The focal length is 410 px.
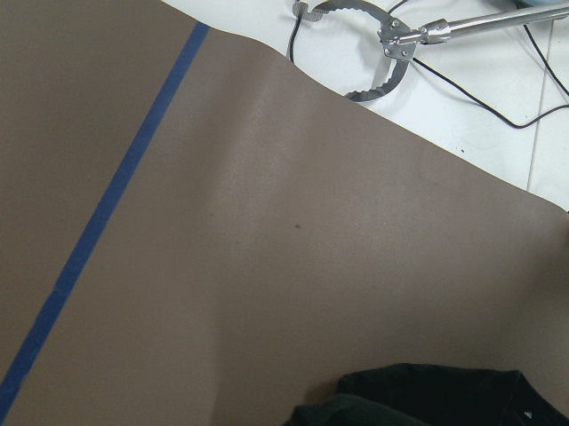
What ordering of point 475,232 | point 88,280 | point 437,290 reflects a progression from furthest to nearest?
point 475,232
point 437,290
point 88,280

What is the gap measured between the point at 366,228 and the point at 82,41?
9.38 inches

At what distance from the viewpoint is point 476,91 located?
0.530m

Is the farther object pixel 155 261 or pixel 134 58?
pixel 134 58

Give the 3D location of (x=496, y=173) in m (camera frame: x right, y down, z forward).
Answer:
(0.259, -0.052, 0.507)

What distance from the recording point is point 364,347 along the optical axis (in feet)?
0.949

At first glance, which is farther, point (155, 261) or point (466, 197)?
point (466, 197)

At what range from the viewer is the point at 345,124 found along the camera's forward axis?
32.7 centimetres

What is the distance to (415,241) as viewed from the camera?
0.322 meters

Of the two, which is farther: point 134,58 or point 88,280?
point 134,58

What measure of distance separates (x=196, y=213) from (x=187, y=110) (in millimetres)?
74

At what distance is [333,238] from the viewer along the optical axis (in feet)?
0.988

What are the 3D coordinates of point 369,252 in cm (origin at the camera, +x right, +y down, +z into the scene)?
(6.3, 2.8, 30.7)

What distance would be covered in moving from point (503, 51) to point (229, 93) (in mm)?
448

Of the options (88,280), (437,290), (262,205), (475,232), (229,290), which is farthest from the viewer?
(475,232)

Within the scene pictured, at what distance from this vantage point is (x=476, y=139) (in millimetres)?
511

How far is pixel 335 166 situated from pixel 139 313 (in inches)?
6.79

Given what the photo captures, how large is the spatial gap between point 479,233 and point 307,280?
0.158 m

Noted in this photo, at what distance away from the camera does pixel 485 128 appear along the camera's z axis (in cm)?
52.0

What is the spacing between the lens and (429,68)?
1.666 ft

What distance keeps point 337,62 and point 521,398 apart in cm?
37.3

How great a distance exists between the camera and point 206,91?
29.7 cm

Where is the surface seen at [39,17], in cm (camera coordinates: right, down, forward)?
(-16.3, -13.2, 27.3)
